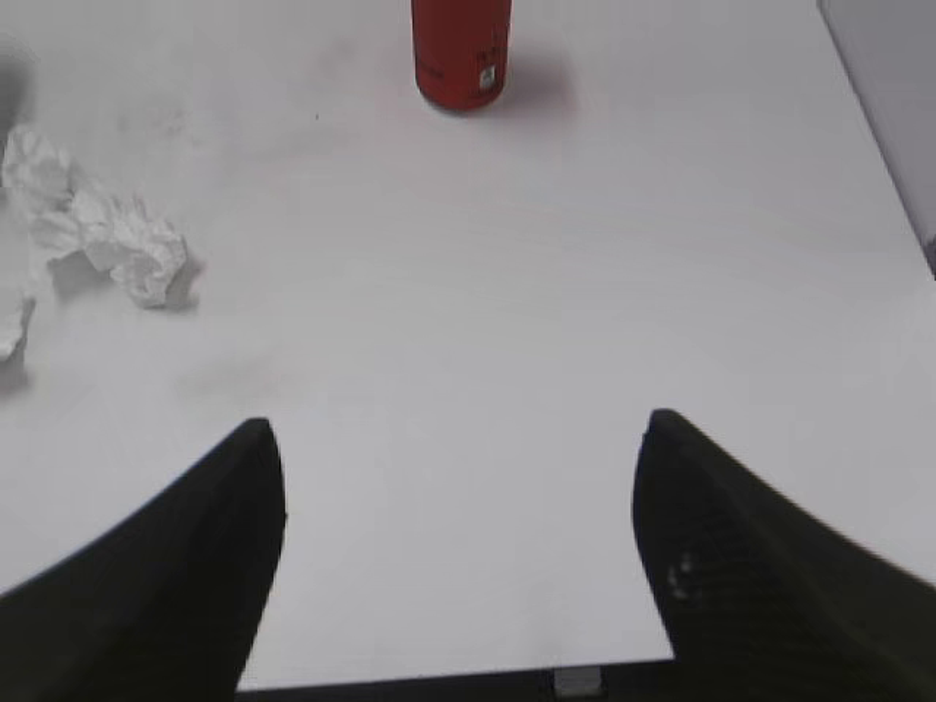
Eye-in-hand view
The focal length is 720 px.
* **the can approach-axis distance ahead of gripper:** 32 cm
